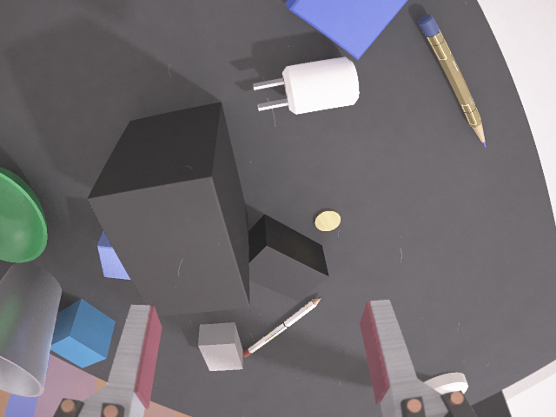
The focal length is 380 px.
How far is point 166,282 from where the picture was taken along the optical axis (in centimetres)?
18.9

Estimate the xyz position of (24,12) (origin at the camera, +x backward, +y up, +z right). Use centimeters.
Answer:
(-16.5, 11.4, -14.5)

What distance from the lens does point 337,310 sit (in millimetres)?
351

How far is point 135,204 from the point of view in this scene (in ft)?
0.52

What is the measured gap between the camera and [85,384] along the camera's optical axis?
564 mm

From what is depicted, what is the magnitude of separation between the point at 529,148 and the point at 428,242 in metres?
0.12

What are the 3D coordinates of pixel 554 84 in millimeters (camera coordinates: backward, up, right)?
(-1155, 476, 1081)

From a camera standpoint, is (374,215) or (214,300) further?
(374,215)

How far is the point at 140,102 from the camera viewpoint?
211mm

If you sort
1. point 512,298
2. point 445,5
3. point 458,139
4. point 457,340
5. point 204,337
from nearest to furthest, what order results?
1. point 445,5
2. point 458,139
3. point 204,337
4. point 512,298
5. point 457,340

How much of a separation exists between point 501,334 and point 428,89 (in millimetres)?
380

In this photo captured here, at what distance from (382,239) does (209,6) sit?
0.21 m

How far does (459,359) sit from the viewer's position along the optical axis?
45.5cm

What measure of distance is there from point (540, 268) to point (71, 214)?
0.46 metres

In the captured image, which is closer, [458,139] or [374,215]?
[458,139]

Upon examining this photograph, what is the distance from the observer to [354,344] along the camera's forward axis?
1.294 ft

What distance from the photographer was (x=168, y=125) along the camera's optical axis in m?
0.20
